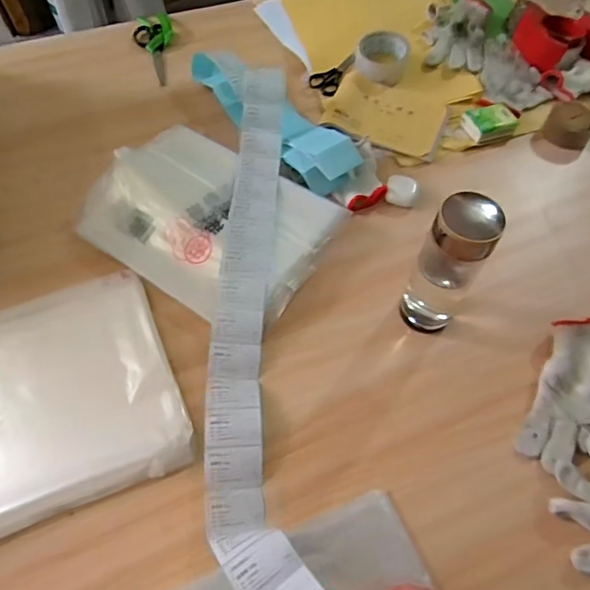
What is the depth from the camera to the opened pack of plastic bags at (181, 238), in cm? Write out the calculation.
Edge pixels: (114, 150), (311, 272)
Physical span parallel to the image plane ≈ 31.4 cm
Span in the image = √((311 - 114)² + (272 - 150)²) = 232 px
Focal length ≈ 490 px
Depth = focal length · physical span / span in the image = 490 · 31.4 / 232 = 66.3 cm
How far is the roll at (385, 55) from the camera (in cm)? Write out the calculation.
Edge pixels: (355, 55), (409, 55)
Physical span parallel to the image plane ≈ 9.2 cm
Span in the image = 409 - 355 = 54 px
Depth = focal length · physical span / span in the image = 490 · 9.2 / 54 = 83.5 cm
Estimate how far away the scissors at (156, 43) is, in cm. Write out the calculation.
Edge pixels: (170, 18), (159, 83)
Physical span parallel to the image plane ≈ 11.9 cm
Span in the image = √((170 - 159)² + (83 - 18)²) = 66 px
Depth = focal length · physical span / span in the image = 490 · 11.9 / 66 = 88.3 cm
